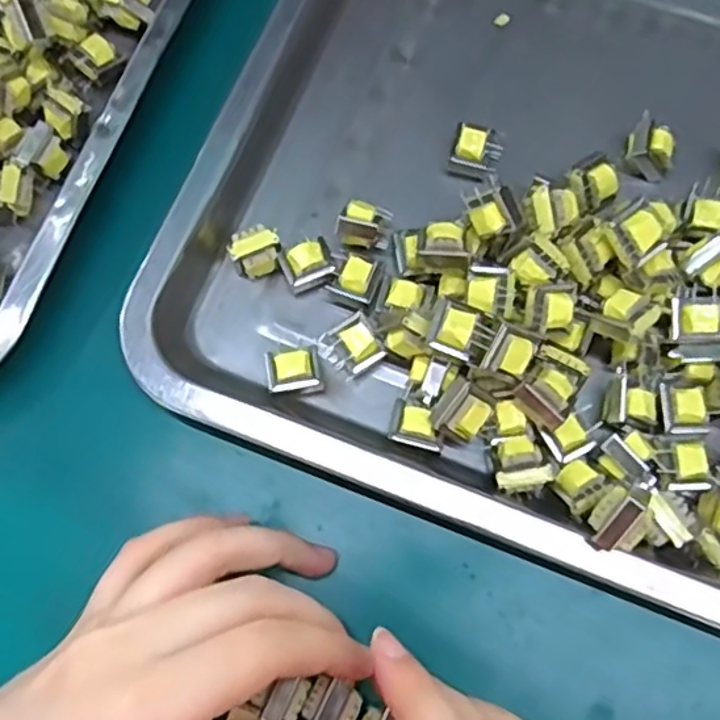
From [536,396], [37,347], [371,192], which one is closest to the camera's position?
[536,396]

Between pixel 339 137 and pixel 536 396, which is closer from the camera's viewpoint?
pixel 536 396

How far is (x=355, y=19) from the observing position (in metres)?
0.328

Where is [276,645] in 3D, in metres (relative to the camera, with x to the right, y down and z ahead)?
(-0.023, 0.080, 0.208)

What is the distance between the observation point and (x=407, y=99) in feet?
1.058

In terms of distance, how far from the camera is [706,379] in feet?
0.891

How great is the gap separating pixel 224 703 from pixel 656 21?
1.060ft

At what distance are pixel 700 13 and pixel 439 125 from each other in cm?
13.0

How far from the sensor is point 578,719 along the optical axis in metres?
0.250

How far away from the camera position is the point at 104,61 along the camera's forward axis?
12.49 inches

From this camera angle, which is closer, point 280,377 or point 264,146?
point 280,377

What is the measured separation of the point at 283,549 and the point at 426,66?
8.52 inches

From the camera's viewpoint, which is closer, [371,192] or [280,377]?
[280,377]

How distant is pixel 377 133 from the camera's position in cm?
31.5

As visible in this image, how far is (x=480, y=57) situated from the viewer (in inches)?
12.93

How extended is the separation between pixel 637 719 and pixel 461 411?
11.9cm

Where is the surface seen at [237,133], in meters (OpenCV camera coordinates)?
(-0.050, -0.093, 0.302)

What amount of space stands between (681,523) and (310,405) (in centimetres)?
13.7

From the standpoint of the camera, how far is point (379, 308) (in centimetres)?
28.4

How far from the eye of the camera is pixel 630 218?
0.256m

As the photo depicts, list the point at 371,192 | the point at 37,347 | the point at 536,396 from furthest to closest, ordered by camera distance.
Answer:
the point at 371,192
the point at 37,347
the point at 536,396

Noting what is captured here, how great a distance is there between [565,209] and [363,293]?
0.267 ft

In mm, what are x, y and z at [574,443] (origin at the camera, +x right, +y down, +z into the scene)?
(76, 30, 263)
